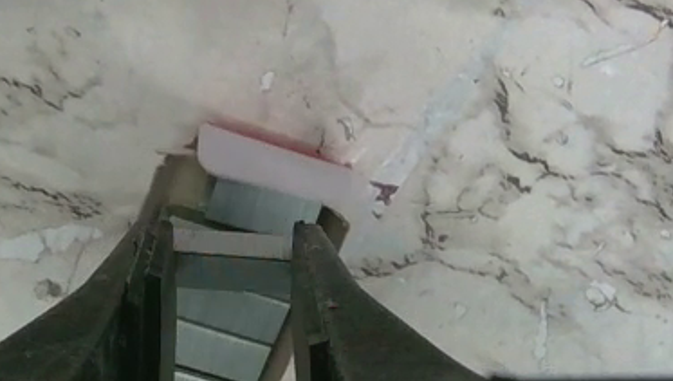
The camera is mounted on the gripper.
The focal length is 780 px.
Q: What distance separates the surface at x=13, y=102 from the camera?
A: 0.167 m
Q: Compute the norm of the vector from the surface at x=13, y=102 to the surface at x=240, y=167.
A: 0.053 m
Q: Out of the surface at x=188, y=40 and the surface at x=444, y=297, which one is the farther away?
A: The surface at x=444, y=297
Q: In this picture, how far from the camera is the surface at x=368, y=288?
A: 0.196 m
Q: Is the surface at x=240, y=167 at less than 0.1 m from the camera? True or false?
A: False
